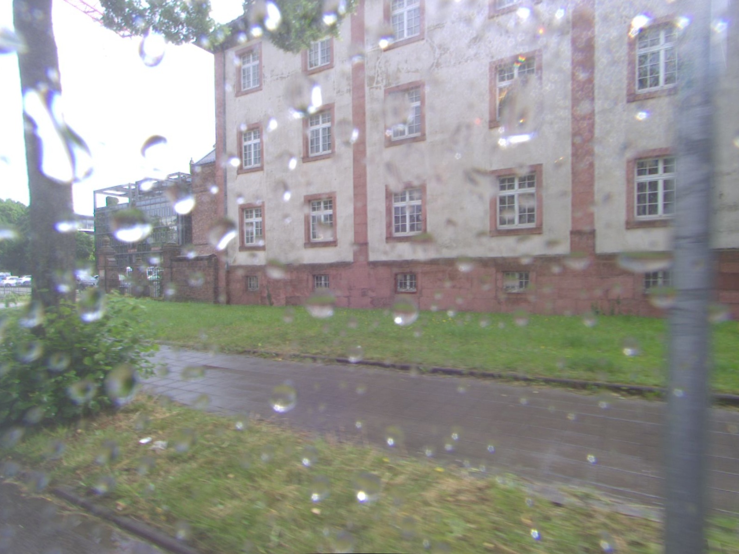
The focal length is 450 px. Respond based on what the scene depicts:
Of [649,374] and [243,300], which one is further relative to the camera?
[243,300]

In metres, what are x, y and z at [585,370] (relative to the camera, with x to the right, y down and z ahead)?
(2.64, 1.10, 5.61)

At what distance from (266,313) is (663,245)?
11.1 metres

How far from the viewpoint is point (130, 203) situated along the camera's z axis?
78.0m

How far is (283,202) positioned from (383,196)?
4.79m

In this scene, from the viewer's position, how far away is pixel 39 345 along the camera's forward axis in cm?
416

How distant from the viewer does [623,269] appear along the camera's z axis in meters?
12.7

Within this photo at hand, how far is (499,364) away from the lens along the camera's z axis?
6.08 m

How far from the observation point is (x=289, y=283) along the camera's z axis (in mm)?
18838

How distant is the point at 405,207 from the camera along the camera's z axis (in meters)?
16.3

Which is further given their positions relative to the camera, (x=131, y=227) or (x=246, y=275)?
(x=131, y=227)

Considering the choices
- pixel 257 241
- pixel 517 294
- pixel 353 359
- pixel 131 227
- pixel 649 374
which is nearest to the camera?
pixel 649 374

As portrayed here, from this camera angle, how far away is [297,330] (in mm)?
9783

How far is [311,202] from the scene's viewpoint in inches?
725

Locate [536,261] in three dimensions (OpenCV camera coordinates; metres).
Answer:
(5.04, -0.45, 13.90)

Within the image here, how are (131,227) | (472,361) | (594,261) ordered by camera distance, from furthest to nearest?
(131,227), (594,261), (472,361)

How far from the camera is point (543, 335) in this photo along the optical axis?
26.1 ft

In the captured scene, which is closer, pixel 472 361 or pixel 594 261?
pixel 472 361

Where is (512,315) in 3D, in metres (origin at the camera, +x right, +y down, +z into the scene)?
(3.84, 1.00, 12.28)

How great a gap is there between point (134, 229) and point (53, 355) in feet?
274

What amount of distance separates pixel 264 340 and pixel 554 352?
16.5 ft

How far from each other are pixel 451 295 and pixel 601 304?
444 cm

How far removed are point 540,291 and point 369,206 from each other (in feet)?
21.8
